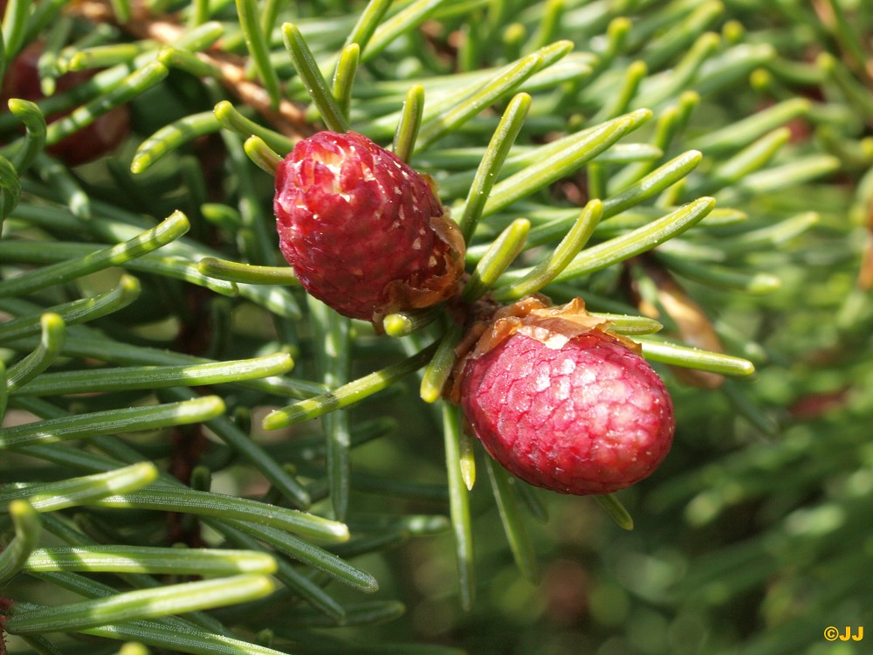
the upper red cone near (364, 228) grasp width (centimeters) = 1.0
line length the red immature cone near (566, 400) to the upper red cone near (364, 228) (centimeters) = 1.7
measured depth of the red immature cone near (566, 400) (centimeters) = 8.2
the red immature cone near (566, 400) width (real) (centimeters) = 1.1
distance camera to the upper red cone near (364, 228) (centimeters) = 8.2
